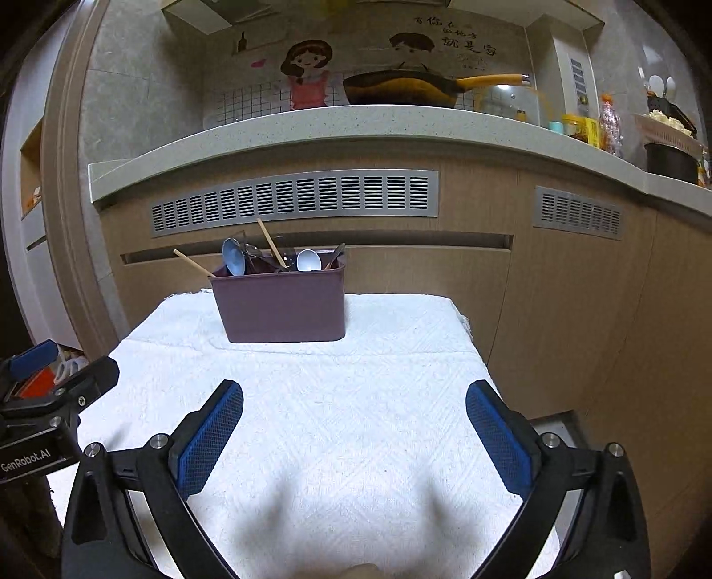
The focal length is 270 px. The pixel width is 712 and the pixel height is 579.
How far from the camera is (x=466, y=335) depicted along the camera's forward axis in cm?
36.6

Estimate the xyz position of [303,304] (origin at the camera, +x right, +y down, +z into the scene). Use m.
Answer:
(-0.064, 0.004, 0.341)

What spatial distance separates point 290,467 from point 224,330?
233 millimetres

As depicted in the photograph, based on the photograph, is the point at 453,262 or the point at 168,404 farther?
the point at 453,262

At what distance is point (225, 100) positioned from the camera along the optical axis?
769 millimetres

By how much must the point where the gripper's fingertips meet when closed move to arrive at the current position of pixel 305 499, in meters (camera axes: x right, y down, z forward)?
(-0.040, 0.118, 0.041)

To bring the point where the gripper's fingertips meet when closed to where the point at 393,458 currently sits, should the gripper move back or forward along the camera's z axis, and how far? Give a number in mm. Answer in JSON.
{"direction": "forward", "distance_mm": 77}

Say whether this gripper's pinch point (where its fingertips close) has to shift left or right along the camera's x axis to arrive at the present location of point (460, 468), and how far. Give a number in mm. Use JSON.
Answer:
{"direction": "right", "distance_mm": 88}

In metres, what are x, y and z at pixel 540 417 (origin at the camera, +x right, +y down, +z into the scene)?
(0.566, 0.353, 0.640)

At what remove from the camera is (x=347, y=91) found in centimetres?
55.5

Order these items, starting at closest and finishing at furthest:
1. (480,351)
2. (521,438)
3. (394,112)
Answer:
(521,438)
(394,112)
(480,351)

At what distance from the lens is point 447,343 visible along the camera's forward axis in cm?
34.9

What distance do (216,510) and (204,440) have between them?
0.157 meters

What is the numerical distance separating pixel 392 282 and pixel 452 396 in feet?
0.835

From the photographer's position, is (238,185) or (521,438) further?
(238,185)

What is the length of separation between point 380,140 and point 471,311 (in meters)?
0.349

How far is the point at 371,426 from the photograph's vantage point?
0.239 metres

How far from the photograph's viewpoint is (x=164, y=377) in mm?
289

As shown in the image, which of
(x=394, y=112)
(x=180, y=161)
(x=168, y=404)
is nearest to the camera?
(x=168, y=404)

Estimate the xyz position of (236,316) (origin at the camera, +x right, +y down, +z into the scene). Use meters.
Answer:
(-0.161, 0.021, 0.349)

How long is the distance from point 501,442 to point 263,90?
3.770 feet

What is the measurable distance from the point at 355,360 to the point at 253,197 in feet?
1.048

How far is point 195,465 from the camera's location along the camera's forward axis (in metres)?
0.064

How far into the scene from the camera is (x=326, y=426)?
0.789 feet

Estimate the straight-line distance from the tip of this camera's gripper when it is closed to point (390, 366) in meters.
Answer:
0.194

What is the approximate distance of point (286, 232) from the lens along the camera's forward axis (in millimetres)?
451

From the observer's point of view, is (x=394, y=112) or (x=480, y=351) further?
(x=480, y=351)
